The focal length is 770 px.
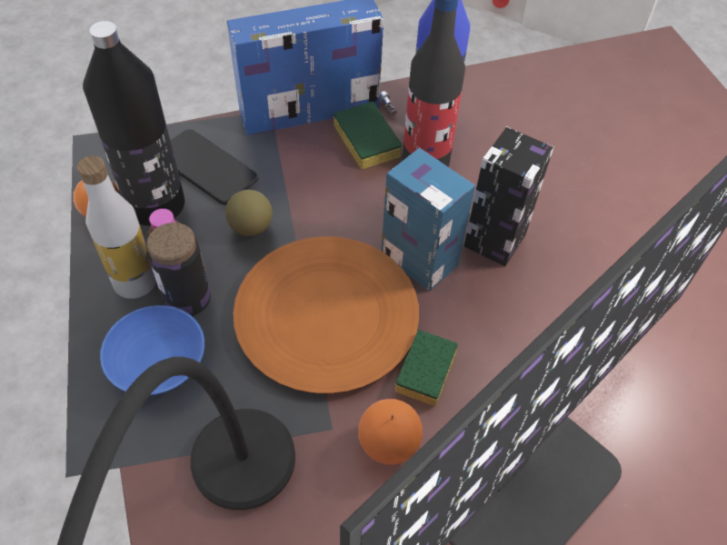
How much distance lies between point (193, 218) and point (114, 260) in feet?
0.595

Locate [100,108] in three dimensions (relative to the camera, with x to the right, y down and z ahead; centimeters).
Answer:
(-32.3, -20.2, 94.1)

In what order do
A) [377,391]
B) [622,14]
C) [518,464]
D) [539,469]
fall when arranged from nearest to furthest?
[518,464], [539,469], [377,391], [622,14]

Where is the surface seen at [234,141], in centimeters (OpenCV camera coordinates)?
(-20.8, -21.1, 122.7)

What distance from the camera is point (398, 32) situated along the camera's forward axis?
285.2 cm

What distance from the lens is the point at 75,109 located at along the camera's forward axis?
8.436ft

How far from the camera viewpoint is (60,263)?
2201mm

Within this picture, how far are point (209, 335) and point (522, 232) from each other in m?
0.456

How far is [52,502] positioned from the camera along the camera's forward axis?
1.800 m

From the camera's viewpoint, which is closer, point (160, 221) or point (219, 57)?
point (160, 221)

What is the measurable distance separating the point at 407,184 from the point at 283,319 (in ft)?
0.816

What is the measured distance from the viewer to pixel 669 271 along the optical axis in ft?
2.297

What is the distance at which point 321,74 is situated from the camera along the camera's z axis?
46.49 inches

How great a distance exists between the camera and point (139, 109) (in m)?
0.952

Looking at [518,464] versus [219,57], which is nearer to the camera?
[518,464]

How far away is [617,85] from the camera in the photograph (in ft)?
4.355

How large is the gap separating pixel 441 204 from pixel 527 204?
0.469 feet

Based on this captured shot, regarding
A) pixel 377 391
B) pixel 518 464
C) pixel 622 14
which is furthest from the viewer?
pixel 622 14

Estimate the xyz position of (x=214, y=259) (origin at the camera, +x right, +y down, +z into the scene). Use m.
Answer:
(-0.213, -0.019, 1.090)

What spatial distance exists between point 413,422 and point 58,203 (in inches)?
70.56

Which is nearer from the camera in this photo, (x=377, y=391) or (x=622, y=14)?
(x=377, y=391)

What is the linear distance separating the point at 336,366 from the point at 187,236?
250 mm

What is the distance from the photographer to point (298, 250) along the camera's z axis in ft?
3.567
